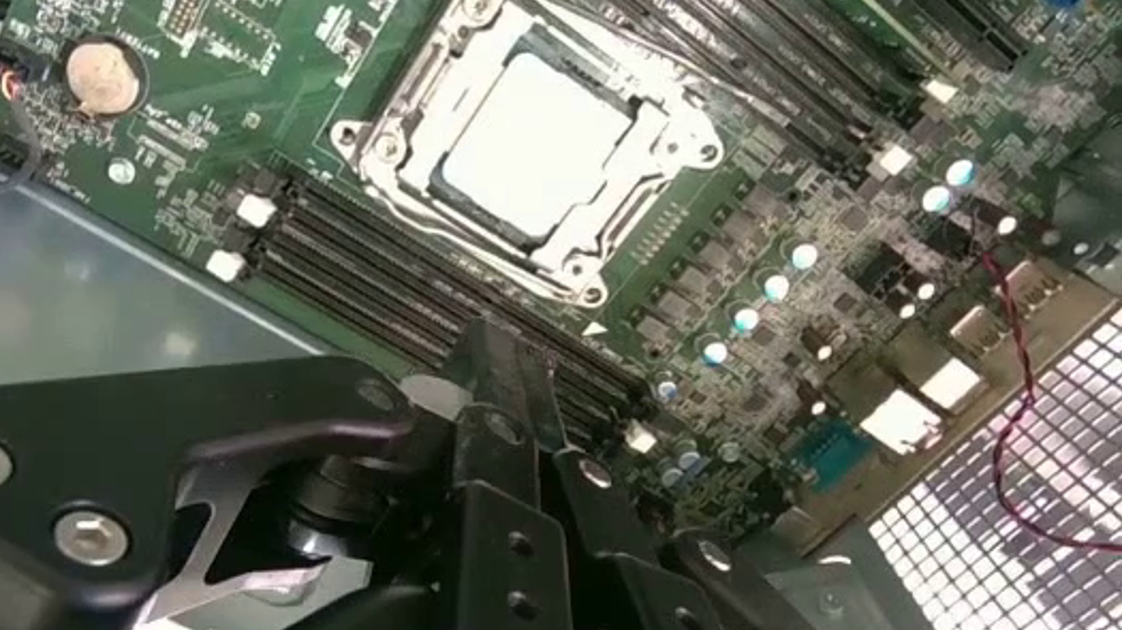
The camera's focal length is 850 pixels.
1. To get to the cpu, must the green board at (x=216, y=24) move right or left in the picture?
right
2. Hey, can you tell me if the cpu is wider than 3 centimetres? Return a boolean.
true
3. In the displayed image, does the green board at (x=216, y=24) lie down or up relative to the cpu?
up
